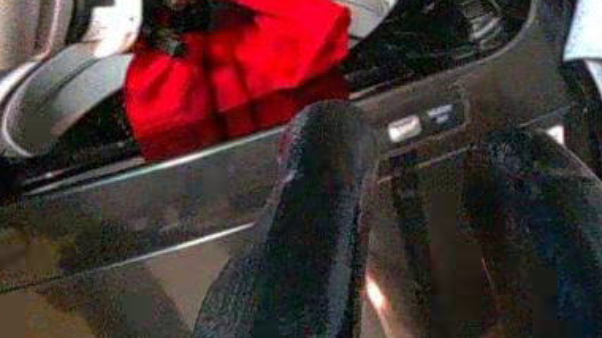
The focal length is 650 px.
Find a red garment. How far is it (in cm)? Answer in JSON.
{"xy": [192, 100], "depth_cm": 42.4}
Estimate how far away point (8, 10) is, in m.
0.28
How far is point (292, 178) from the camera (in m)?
0.08
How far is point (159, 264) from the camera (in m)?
0.34
